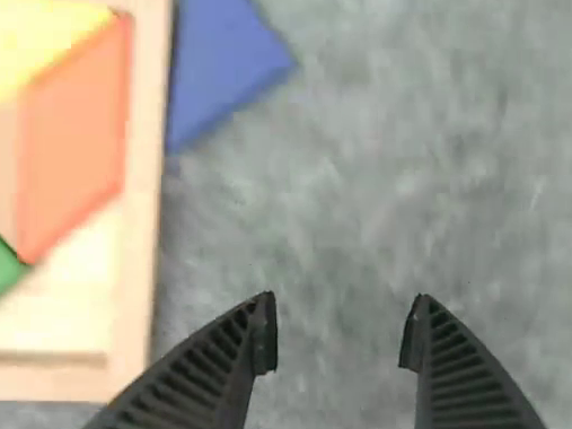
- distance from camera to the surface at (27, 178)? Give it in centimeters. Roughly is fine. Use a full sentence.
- The distance between the lens and the surface at (27, 178) is 15 centimeters.
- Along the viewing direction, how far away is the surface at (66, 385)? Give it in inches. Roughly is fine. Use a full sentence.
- From the lens, the surface at (66, 385) is about 6 inches away.
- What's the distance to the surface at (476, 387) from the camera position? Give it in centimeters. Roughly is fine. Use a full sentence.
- The z-distance from the camera to the surface at (476, 387) is 9 centimeters.
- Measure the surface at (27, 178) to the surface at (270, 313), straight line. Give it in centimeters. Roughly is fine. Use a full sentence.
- The vector from the surface at (27, 178) to the surface at (270, 313) has a length of 8 centimeters.
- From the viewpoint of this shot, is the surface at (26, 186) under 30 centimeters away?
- Yes
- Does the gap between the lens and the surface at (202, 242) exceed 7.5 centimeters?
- Yes
